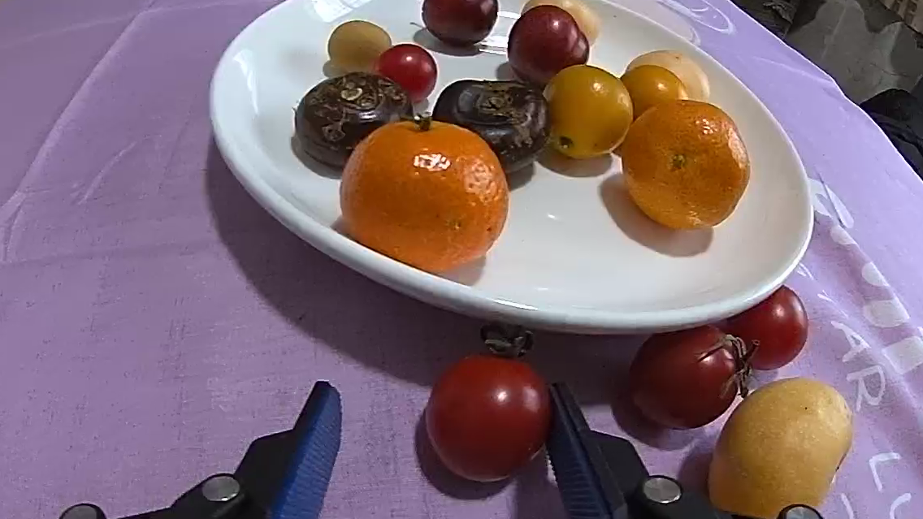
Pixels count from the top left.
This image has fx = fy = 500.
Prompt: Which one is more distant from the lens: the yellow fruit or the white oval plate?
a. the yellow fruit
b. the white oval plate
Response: b. the white oval plate

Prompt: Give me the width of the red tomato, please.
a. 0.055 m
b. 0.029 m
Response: b. 0.029 m

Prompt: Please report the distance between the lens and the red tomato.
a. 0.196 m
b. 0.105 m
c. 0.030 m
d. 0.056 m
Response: b. 0.105 m

